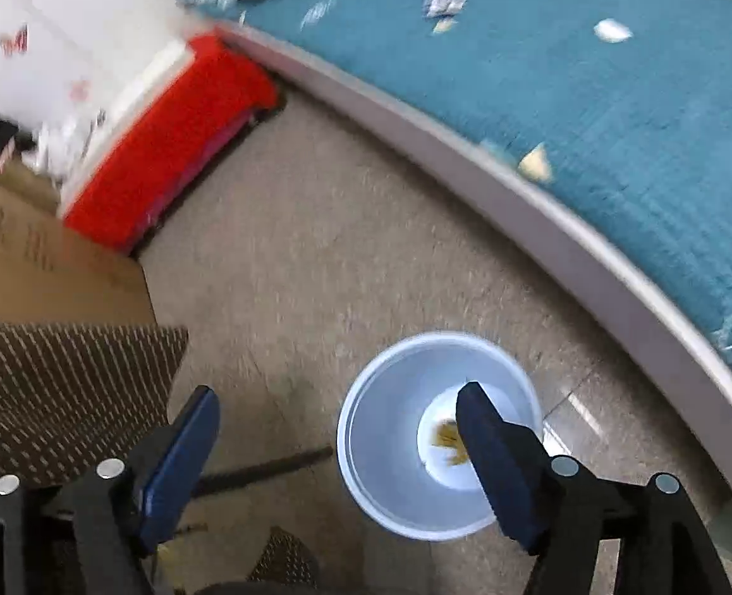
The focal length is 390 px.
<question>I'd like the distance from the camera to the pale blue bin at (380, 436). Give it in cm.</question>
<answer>57.3</answer>
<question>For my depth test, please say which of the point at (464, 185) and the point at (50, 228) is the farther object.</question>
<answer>point at (50, 228)</answer>
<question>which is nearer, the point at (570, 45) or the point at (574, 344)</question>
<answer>point at (570, 45)</answer>
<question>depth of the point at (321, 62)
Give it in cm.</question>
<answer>54.1</answer>
